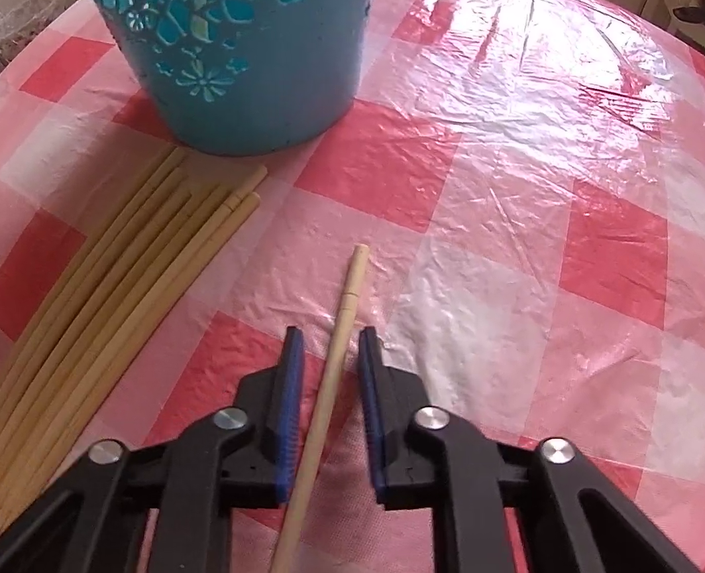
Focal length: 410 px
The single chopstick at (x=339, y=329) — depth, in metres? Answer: 0.13 m.
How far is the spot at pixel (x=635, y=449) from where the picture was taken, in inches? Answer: 5 in.
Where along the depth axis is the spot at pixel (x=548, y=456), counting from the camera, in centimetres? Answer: 7 cm.
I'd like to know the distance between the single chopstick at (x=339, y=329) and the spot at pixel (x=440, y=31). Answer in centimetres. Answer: 18 cm.
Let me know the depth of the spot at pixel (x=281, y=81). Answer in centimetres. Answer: 13 cm.
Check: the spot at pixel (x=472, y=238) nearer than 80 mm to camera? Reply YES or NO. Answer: NO.
